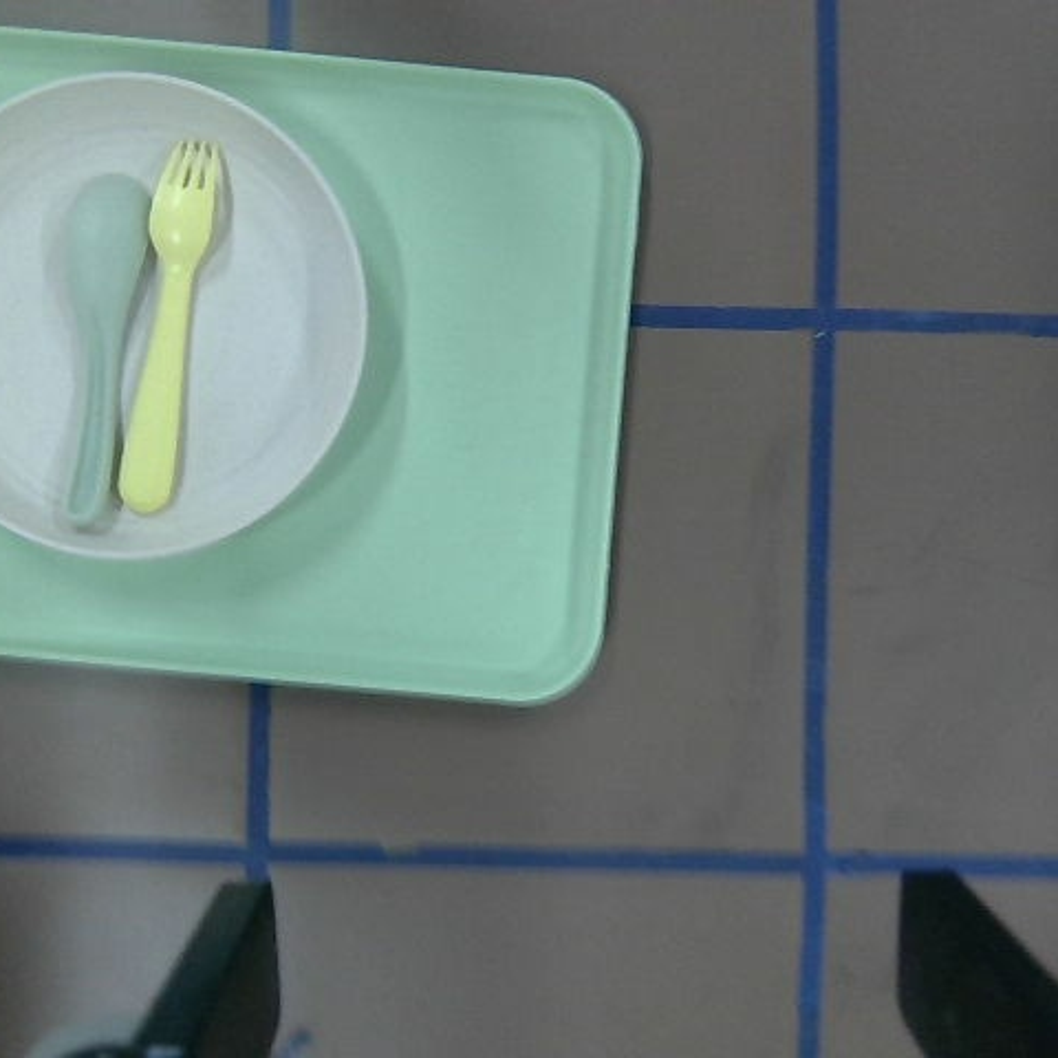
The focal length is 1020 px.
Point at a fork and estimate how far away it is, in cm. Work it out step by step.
Location: (184, 199)
Edges: (140, 512), (193, 141)
Size in the image = √((193 - 140)² + (512 - 141)²) = 375 px
Physical size ≈ 16.1 cm
Depth = focal length × physical size / size in the image = 1020 × 16.1 / 375 = 43.8 cm
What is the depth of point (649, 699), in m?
0.45
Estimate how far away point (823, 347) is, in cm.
45.2
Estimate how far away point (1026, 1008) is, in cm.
11.1
